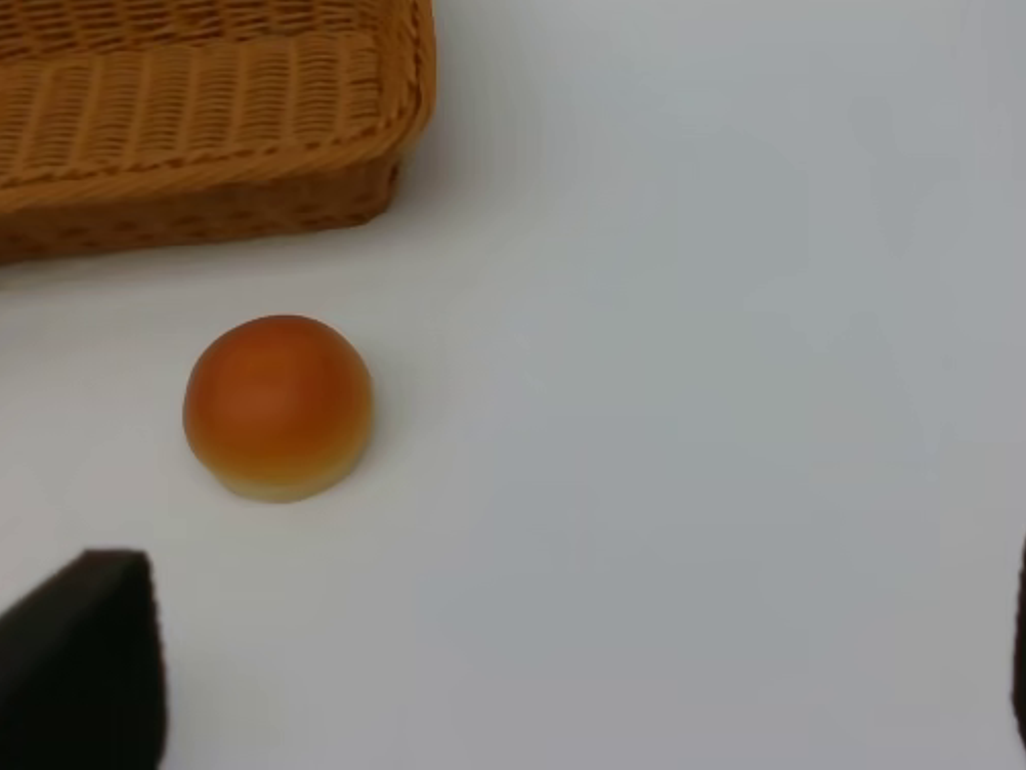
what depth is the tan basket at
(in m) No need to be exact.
0.59 meters.
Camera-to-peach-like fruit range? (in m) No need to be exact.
0.42 meters.
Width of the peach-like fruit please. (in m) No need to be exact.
0.07 meters.
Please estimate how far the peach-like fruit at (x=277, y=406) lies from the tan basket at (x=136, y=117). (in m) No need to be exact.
0.23 meters.
